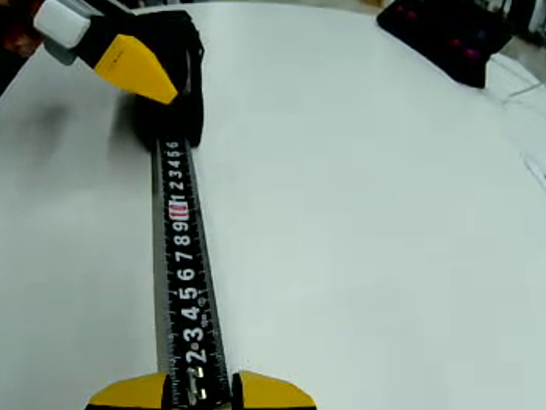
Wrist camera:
distance from camera to the surface at (x=113, y=365), in centimetres? Roughly is fine. Number only.
13
What's the range from the camera to the surface at (x=105, y=132), in centimetres? Roughly is fine. Number only.
24
Can you see the blade? Reply YES or NO.
YES
